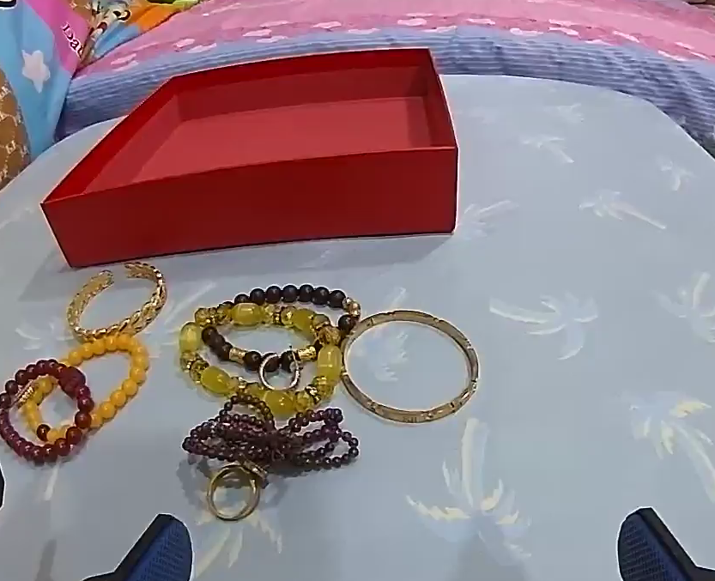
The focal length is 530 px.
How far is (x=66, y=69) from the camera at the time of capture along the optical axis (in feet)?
1.959

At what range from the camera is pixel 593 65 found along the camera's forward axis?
0.525 metres

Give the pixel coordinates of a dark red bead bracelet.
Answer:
(45, 451)

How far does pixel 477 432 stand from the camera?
18.9 cm

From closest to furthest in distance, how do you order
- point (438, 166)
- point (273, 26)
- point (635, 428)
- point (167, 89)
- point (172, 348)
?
point (635, 428) < point (172, 348) < point (438, 166) < point (167, 89) < point (273, 26)

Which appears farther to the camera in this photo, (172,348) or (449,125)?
(449,125)

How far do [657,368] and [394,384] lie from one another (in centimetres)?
11.5

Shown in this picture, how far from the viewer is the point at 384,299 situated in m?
0.252

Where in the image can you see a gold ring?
(233,491)

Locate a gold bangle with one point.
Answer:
(410, 367)

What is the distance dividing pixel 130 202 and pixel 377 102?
0.266m

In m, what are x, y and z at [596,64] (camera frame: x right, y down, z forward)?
(0.260, -0.267, 0.524)

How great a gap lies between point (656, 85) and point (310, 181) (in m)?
0.473

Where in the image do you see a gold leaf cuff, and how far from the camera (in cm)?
(116, 300), 27.8 cm

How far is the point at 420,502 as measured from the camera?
16.9 cm

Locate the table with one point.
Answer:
[661,482]

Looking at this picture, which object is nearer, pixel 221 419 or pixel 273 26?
pixel 221 419

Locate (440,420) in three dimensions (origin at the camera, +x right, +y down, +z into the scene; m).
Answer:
(0.031, 0.049, 0.195)

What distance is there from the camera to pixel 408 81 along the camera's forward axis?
0.465 metres

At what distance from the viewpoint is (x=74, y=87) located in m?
0.600

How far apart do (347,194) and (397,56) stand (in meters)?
0.241

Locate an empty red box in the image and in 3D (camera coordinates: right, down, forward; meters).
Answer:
(264, 213), at (-0.050, -0.043, 0.286)

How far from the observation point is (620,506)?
156 millimetres
